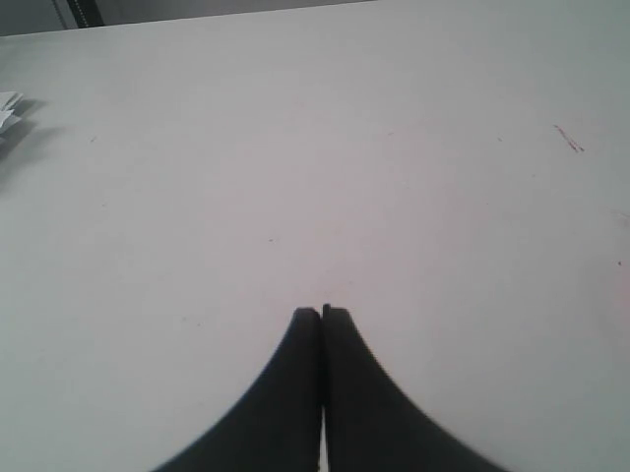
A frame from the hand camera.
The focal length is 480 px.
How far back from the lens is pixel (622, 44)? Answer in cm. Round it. Pixel (622, 44) sits about 55 cm away.
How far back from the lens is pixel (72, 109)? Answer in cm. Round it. Pixel (72, 109) sits about 55 cm away.
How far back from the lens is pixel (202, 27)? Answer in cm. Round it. Pixel (202, 27) sits about 71 cm away.
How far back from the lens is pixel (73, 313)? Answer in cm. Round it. Pixel (73, 313) sits about 32 cm away.
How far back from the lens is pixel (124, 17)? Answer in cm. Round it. Pixel (124, 17) sits about 116 cm away.
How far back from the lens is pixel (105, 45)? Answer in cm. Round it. Pixel (105, 45) sits about 69 cm away.
